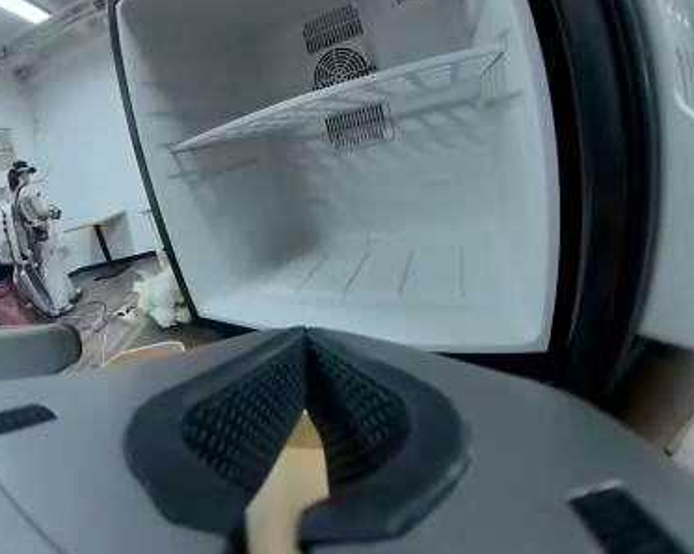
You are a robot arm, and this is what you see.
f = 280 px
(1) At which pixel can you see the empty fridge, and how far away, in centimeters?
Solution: (354, 171), 40.1 cm
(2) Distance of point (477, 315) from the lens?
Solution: 25.5 cm
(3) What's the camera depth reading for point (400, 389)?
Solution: 7.5 cm
